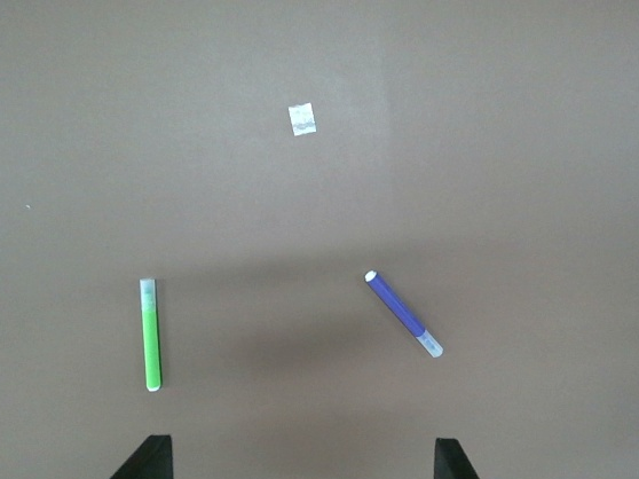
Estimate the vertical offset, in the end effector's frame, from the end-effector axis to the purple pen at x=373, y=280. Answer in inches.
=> Move the gripper 1.3 in up.
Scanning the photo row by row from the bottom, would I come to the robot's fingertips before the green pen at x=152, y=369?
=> Yes.
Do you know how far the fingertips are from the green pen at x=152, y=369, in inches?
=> 15.8 in from the fingertips.
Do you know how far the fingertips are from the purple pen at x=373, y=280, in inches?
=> 13.8 in from the fingertips.
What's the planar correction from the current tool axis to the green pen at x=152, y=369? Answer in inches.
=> Shift 7.8 in left and 2.8 in down.
